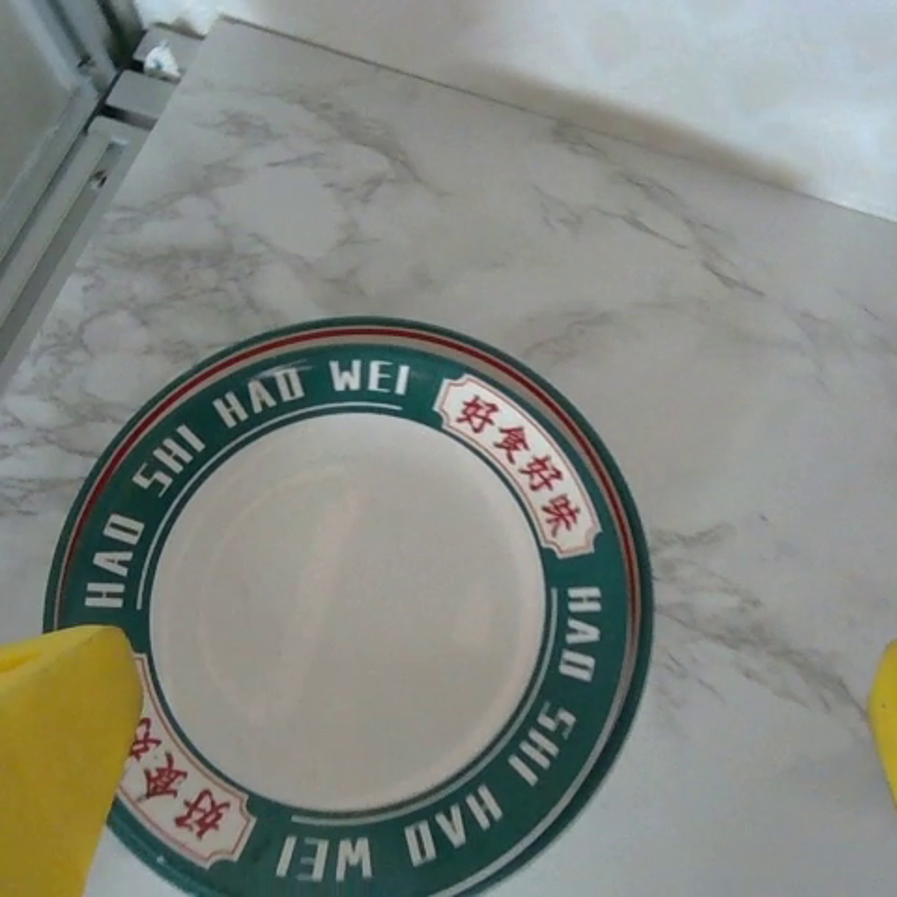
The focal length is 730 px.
measured fingertip distance to the green-rimmed round white plate at column 354, row 597 = 0.161 m.
